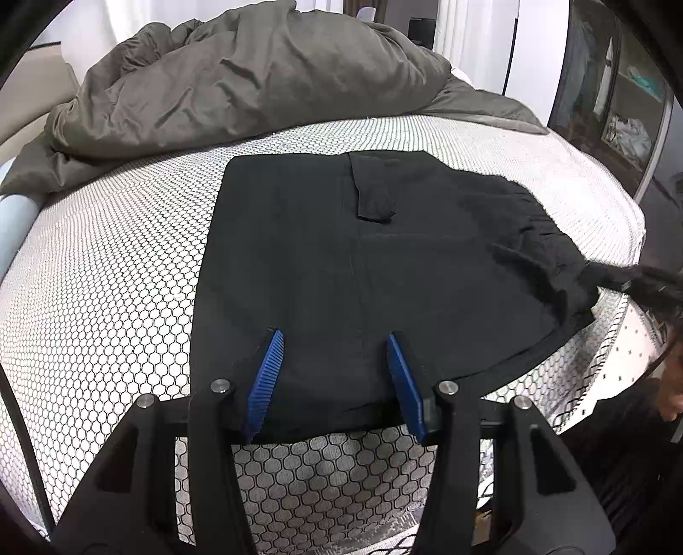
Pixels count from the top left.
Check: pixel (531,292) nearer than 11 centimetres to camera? no
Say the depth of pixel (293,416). roughly 12 centimetres
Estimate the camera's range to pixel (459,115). roughly 56 centimetres
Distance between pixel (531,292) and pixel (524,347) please roughly 5 centimetres
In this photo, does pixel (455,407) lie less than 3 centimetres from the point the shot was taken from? no
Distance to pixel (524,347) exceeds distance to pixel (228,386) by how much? roughly 7 centimetres
